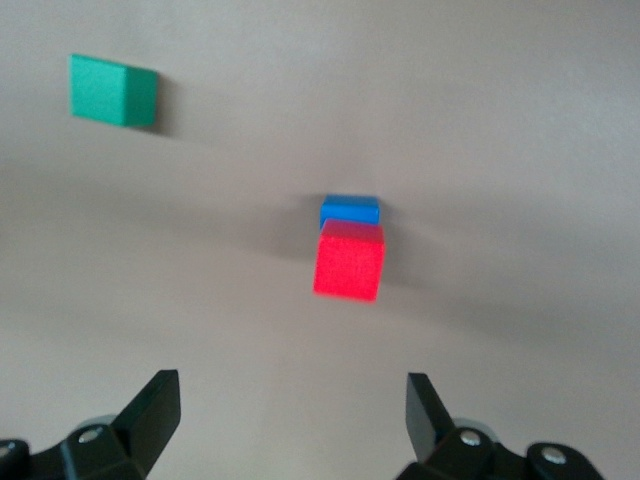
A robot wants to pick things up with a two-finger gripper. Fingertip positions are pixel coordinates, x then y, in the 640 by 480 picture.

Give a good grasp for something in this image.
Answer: [[305, 248], [395, 252]]

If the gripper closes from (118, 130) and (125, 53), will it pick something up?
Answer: Yes

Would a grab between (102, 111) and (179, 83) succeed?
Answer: No

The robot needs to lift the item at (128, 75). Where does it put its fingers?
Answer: [[114, 137], [122, 44]]

